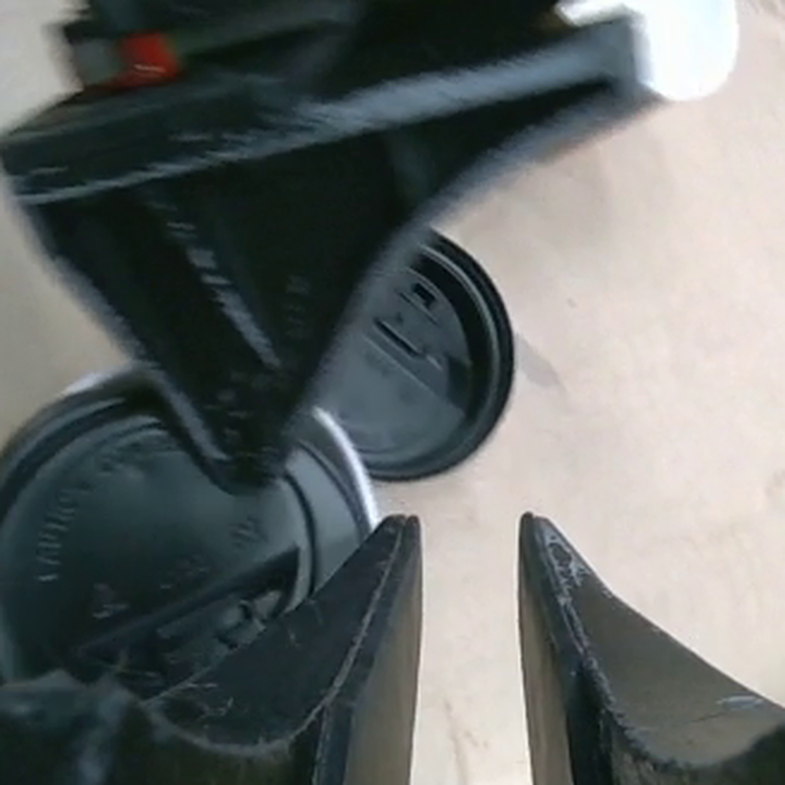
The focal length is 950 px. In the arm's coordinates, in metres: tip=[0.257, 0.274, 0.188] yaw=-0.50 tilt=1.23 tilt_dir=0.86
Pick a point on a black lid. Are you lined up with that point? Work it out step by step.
Black lid: at (418, 397)
Where the gripper would land, going straight down: (188, 622)
Gap right in the image ≈ 0.073 m
Gap up in the image ≈ 0.083 m
Image right, in the arm's axes = (cos(yaw), sin(yaw)) = (cos(-0.50), sin(-0.50)) = (0.878, -0.479)
Image up, in the arm's axes = (-sin(yaw), cos(yaw)) = (0.479, 0.878)
Move = gap right × image right + gap up × image up = 0.073 × (0.878, -0.479) + 0.083 × (0.479, 0.878) = (0.104, 0.038) m
Goal = tip + move = (0.257, 0.274) + (0.104, 0.038) = (0.361, 0.312) m
Distance to move = √(0.104² + 0.038²) = 0.111 m
Lined up (within 0.02 m)? 0.111 ≥ 0.02, so no
